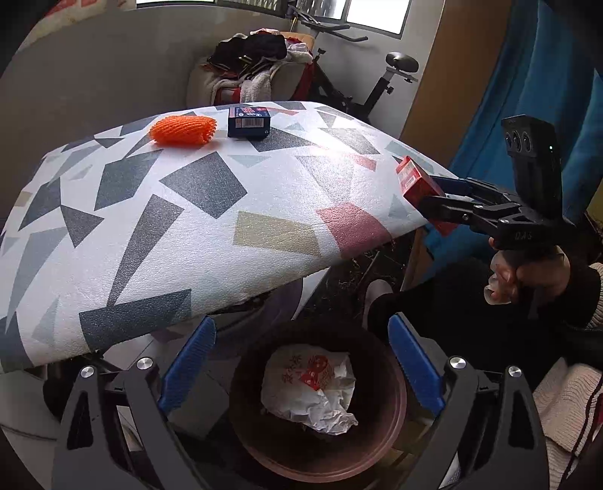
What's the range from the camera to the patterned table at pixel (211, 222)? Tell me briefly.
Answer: Roughly 0.236 metres.
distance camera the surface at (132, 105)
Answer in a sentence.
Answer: The camera is 0.782 metres from the surface at (132, 105).
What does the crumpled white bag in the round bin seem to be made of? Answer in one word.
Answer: Plastic
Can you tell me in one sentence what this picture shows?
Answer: A person holds a gripper with a small red box beside a table covered in a geometric pattern, with an orange netted item and a dark blue box on top, a bin below and an exercise bike in the background.
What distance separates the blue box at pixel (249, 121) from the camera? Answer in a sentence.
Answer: That's 0.377 metres.
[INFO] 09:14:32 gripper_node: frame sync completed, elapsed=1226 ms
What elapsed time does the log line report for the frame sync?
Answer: 1226 ms
